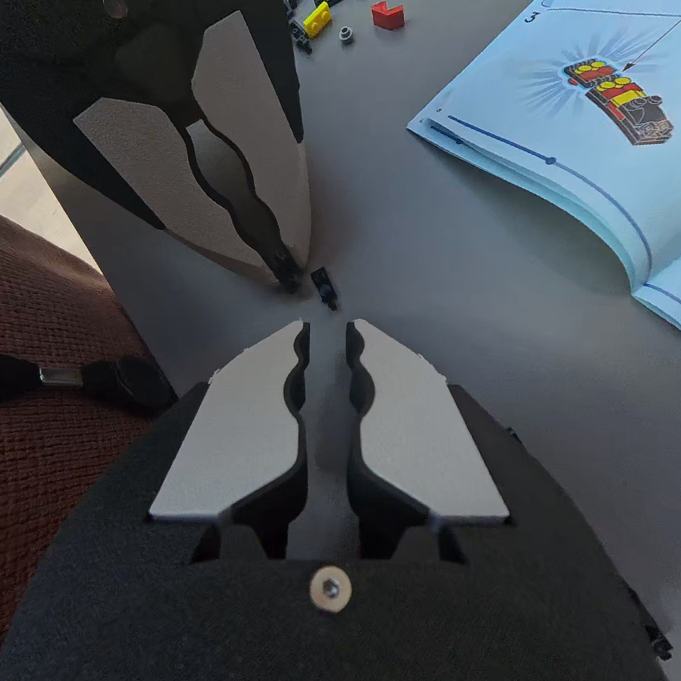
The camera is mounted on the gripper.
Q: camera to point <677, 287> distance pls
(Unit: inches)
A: 5.2 inches from the camera.
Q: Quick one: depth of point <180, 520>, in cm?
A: 6.0 centimeters, roughly.
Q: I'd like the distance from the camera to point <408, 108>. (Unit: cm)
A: About 18.0 centimeters.
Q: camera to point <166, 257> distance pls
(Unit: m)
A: 0.201 meters or so.
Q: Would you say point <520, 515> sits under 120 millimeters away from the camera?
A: yes
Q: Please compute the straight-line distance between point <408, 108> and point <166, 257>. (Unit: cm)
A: About 15.5 centimeters.
